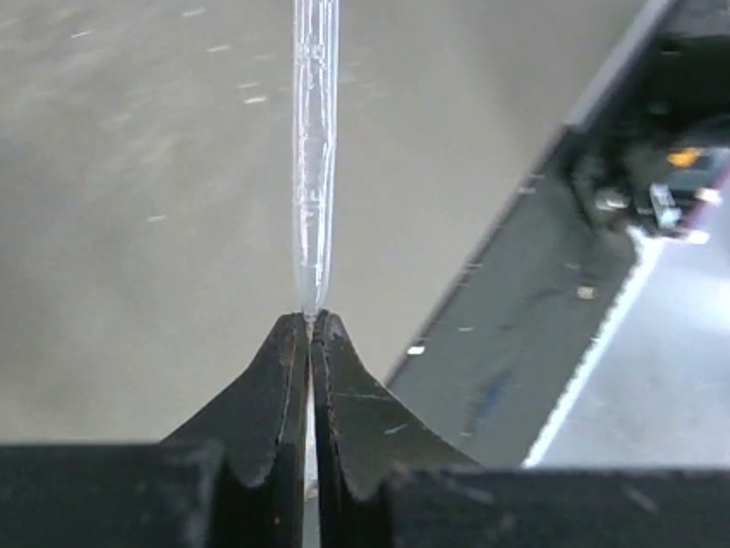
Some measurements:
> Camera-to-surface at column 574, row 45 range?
35.4 centimetres
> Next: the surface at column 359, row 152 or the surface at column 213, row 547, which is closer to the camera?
the surface at column 213, row 547
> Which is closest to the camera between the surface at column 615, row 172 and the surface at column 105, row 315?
the surface at column 105, row 315
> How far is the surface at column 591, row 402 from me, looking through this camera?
41.7 centimetres
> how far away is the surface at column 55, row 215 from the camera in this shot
19.2 centimetres
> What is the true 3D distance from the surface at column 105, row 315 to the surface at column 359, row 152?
11.7 centimetres
